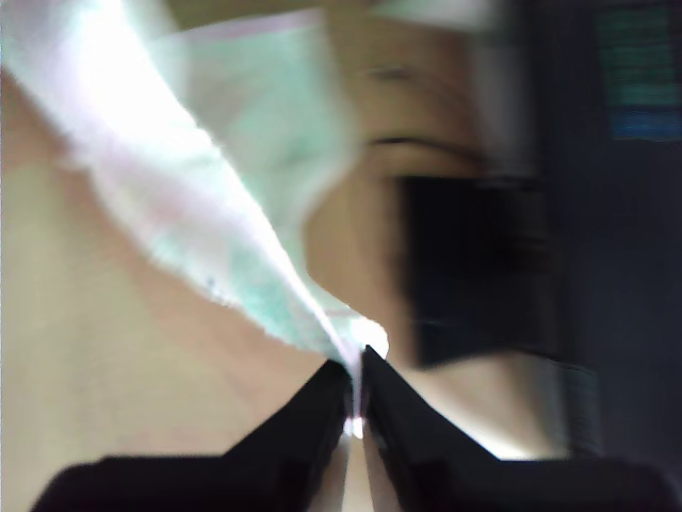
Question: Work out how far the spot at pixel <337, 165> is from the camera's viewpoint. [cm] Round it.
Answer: 40 centimeters

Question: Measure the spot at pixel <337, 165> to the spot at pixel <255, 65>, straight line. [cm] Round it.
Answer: 10 centimeters

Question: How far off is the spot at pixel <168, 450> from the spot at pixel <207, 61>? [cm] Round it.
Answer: 27 centimeters

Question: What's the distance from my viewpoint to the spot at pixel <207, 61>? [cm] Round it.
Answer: 35 centimeters

